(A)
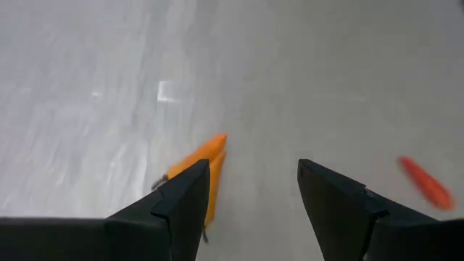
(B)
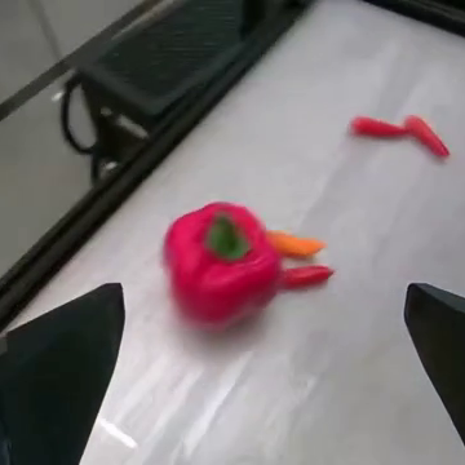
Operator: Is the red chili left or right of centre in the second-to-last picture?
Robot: Right.
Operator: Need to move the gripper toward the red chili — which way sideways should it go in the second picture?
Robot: Right.
